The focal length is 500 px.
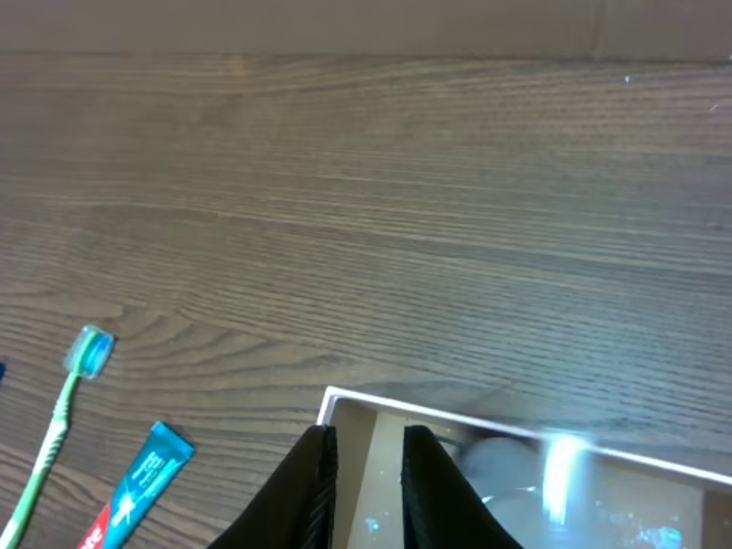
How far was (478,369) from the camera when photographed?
0.310 metres

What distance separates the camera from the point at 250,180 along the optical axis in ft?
1.331

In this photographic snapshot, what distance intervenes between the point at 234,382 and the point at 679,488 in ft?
0.901

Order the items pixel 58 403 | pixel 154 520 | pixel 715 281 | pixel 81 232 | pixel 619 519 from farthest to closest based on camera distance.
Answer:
pixel 81 232 → pixel 58 403 → pixel 154 520 → pixel 715 281 → pixel 619 519

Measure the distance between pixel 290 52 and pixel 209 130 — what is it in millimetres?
101

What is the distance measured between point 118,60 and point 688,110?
1.691 feet

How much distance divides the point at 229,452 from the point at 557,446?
0.679ft

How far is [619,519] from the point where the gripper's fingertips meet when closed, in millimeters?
239

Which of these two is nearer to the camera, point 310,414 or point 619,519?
point 619,519

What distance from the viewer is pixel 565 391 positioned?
0.965ft

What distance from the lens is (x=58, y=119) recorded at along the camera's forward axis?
49.2cm

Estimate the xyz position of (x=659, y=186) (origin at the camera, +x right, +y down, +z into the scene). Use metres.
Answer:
(0.192, -0.057, 0.324)

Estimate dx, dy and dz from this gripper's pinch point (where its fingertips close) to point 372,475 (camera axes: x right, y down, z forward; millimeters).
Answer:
(5, 88, 207)

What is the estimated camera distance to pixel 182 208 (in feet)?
1.355

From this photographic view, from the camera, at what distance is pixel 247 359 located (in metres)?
0.350

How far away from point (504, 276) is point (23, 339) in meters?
0.385

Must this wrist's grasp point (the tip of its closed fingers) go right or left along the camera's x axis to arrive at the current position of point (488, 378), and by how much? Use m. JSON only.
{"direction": "right", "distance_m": 0.077}

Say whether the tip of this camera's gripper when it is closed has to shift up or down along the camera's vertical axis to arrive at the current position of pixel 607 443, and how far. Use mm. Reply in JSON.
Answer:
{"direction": "down", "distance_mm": 61}

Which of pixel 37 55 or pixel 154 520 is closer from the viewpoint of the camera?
pixel 154 520

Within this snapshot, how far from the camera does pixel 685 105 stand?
13.36 inches

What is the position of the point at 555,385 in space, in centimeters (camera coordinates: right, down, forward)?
(11.4, 6.6, 29.7)

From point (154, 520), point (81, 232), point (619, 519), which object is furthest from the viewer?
point (81, 232)

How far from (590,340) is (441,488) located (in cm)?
26.5

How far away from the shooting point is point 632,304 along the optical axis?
30.2cm

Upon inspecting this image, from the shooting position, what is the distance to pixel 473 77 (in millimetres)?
390

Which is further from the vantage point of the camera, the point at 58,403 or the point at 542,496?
the point at 58,403

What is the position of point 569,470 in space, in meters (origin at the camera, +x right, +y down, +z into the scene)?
(0.114, 0.110, 0.278)
